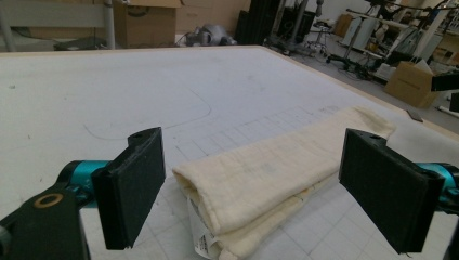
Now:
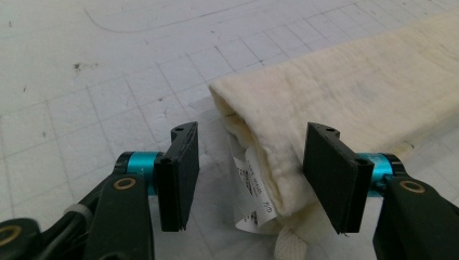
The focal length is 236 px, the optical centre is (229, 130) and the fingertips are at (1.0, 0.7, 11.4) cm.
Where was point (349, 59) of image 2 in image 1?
[259, 150]
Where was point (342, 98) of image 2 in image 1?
[255, 171]
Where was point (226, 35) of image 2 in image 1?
[184, 139]
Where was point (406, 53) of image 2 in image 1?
[293, 146]
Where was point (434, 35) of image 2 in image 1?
[309, 135]
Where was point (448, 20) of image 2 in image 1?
[317, 126]
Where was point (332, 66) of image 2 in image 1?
[249, 155]
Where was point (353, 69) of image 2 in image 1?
[262, 156]
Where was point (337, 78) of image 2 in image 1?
[252, 161]
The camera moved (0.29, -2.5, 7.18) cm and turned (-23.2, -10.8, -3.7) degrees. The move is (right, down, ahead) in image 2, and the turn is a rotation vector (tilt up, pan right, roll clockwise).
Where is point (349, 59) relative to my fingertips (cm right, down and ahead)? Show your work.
Same point in image 1: (259, 150)
Lens distortion: small
With the camera's turn undone = (259, 150) rotated by (23.2, 10.8, 3.7) degrees = (311, 54)
Shift in x = 311 - 349 = -38 px
Pixels from centre = 311 - 229 = 82 px
Depth = (focal length * move right - pixels from centre * move ahead) / shift = (236 * 0.29 - 82 * 7.18) / (-38) = (68.44 - 588.76) / (-38) = -520.32 / (-38) = 13.7 cm
Right of the camera = (x - centre x) * depth / focal length = (349 - 229) * 13.7 / 236 = 7.0 cm
Down from the camera = (y - centre y) * depth / focal length = (59 - 130) * 13.7 / 236 = -4.1 cm
Offset = (right, down, depth) - fingertips = (7.0, -4.1, 13.7) - (1.0, 0.7, 11.4) = (6.0, -4.8, 2.3) cm
Would closing now pinch that exact spot? no
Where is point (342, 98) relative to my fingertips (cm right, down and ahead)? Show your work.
Same point in image 1: (255, 171)
Lens distortion: small
With the camera's turn undone = (255, 171) rotated by (23.2, 10.8, 3.7) degrees = (303, 77)
Shift in x = 303 - 342 = -39 px
Pixels from centre = 303 - 229 = 74 px
Depth = (focal length * move right - pixels from centre * move ahead) / shift = (236 * 0.29 - 74 * 7.18) / (-39) = (68.44 - 531.32) / (-39) = -462.88 / (-39) = 11.9 cm
Right of the camera = (x - centre x) * depth / focal length = (342 - 229) * 11.9 / 236 = 5.7 cm
Down from the camera = (y - centre y) * depth / focal length = (98 - 130) * 11.9 / 236 = -1.6 cm
Offset = (right, down, depth) - fingertips = (5.7, -1.6, 11.9) - (1.0, 0.7, 11.4) = (4.7, -2.3, 0.5) cm
Would closing now pinch that exact spot? no
